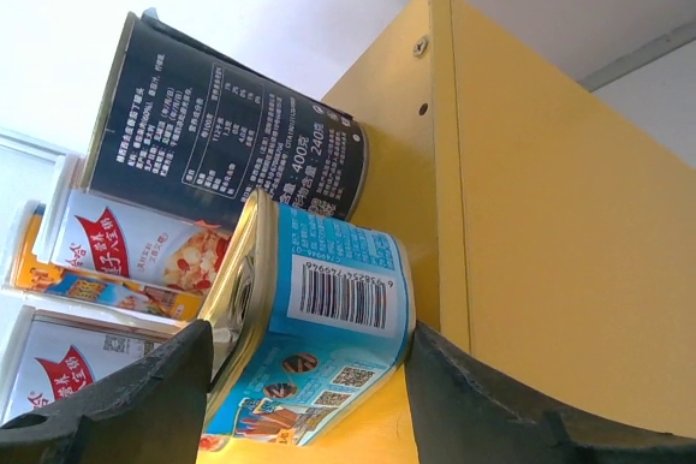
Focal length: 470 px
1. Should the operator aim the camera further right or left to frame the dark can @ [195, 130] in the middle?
left
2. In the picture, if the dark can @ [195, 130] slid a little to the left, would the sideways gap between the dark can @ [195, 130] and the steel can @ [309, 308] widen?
yes
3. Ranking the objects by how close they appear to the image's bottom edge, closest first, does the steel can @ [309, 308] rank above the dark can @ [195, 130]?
yes
